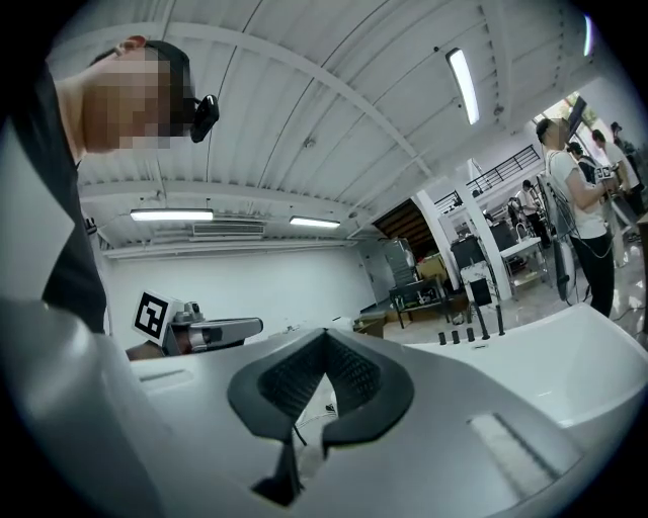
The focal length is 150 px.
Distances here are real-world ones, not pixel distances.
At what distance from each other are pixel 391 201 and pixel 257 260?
10.601 feet

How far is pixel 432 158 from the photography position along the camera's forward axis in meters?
2.19

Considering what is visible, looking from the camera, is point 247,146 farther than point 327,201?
No

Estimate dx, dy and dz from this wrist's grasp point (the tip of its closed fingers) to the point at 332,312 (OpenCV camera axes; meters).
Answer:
(0.162, 1.366, 3.632)

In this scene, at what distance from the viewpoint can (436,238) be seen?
9.045ft

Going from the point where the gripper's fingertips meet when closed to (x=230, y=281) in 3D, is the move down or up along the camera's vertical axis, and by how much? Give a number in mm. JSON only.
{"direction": "down", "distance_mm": 462}

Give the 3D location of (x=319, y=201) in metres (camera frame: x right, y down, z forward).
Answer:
(-0.127, -0.978, 2.648)

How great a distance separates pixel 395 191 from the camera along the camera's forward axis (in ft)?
9.90

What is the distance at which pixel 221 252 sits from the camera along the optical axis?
9.290 ft

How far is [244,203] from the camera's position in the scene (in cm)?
218.5

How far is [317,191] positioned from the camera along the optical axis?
2.48m

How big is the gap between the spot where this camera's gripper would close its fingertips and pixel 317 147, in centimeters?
207.7

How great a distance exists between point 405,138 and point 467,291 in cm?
247.3

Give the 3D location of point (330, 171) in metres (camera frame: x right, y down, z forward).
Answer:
(0.060, -1.262, 2.100)

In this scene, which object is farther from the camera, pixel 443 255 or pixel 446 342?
pixel 443 255

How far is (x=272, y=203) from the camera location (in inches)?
95.07

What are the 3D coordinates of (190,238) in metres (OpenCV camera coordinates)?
(-2.346, -0.312, 2.125)

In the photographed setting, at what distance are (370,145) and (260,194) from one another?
5.462ft

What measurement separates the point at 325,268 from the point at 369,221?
1.68 metres

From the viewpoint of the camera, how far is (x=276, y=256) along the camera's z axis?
3.49 meters

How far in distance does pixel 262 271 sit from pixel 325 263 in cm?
168.1

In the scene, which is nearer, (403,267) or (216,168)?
(216,168)

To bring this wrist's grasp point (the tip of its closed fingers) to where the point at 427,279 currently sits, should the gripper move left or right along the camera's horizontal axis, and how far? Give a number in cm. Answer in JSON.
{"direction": "right", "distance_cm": 180.7}

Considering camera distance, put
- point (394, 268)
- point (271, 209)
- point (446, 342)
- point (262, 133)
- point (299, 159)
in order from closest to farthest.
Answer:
point (446, 342), point (262, 133), point (299, 159), point (271, 209), point (394, 268)

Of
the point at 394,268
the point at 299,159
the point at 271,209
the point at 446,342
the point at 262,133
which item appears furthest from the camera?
the point at 394,268

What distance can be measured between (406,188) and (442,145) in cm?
111.0

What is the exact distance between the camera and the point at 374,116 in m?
1.26
